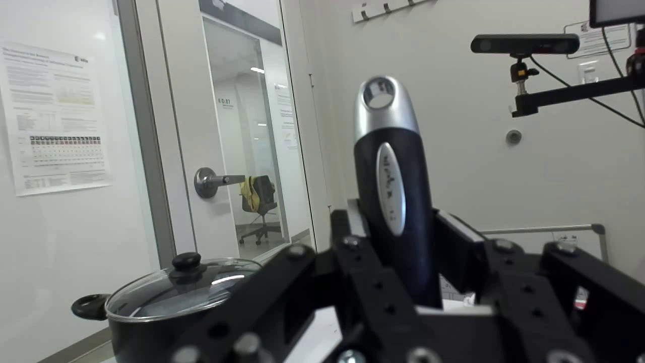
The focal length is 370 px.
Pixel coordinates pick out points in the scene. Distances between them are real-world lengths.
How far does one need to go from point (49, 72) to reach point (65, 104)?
0.215 metres

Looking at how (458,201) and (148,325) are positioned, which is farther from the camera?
(458,201)

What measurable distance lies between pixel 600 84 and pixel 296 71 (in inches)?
56.09

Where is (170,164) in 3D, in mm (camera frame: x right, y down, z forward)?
(-430, -48, 1052)

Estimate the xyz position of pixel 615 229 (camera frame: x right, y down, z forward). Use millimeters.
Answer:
(1200, 195, 1511)

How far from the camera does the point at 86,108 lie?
2.599m

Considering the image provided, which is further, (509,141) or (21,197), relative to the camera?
(21,197)

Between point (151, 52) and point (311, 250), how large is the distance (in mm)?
1130

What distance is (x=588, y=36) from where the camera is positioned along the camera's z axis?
58.23 inches

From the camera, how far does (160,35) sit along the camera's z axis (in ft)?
3.594

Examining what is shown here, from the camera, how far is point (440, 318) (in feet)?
0.319

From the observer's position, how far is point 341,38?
6.211ft

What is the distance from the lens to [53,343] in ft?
7.504

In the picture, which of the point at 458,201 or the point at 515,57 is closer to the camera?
the point at 515,57

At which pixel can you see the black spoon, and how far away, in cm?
(396, 186), 14.3 cm

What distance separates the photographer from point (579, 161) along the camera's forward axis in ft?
5.022

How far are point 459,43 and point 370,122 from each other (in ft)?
5.750

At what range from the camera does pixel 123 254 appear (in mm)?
2731
